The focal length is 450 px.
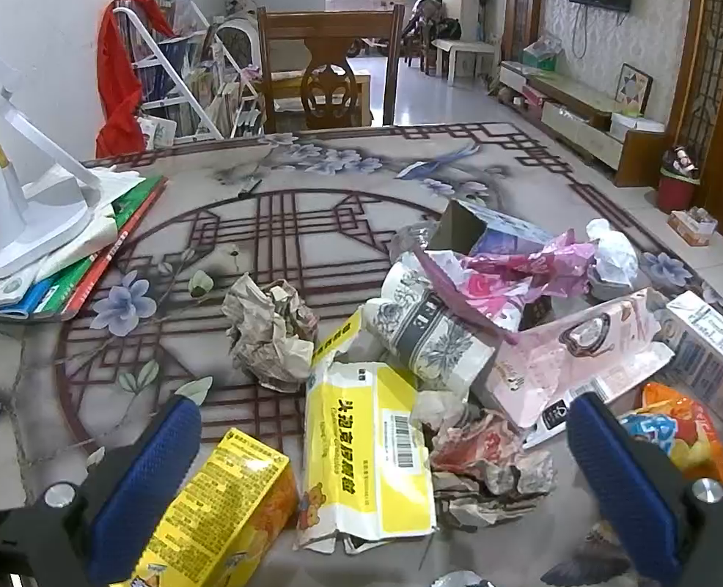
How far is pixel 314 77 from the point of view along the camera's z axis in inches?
46.41

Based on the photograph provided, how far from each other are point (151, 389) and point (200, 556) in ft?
0.58

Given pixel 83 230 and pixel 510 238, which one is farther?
pixel 83 230

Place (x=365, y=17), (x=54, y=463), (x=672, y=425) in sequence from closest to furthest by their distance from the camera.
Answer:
1. (x=672, y=425)
2. (x=54, y=463)
3. (x=365, y=17)

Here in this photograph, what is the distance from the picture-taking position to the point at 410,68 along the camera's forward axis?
4820mm

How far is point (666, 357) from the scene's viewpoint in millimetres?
290

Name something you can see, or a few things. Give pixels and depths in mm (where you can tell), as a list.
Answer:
- yellow carton (213, 552): 165 mm
- patterned table (316, 190): 566 mm
- white desk lamp (16, 190)

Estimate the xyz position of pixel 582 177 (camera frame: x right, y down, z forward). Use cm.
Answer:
(33.4, -17.4, 61.1)

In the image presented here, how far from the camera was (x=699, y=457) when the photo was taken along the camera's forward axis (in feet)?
0.62

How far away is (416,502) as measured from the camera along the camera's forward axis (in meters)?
0.21

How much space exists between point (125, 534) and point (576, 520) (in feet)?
0.82

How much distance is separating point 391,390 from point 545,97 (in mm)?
3397

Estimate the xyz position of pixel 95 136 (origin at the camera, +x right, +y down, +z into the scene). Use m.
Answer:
(-0.645, -0.366, 0.903)

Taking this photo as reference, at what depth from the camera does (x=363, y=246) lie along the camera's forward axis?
460 mm

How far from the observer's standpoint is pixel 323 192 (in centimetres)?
56.1

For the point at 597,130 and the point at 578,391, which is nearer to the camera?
the point at 578,391

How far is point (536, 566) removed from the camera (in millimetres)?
206

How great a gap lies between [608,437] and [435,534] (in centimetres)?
17.7
